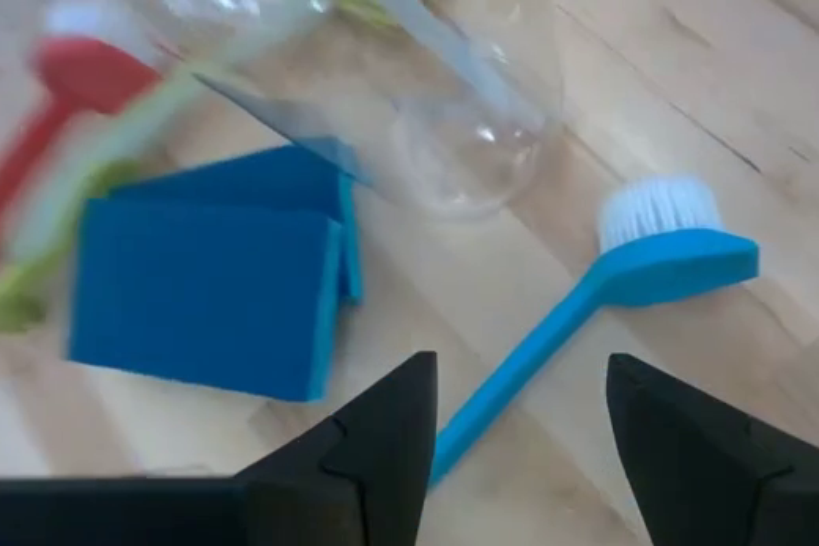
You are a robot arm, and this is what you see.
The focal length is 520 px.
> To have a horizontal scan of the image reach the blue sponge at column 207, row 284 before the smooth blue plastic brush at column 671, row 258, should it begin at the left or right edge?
left
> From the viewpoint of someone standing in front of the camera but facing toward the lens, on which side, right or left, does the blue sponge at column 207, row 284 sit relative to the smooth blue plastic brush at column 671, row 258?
right
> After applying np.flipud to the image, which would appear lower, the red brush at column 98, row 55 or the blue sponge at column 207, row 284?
the red brush
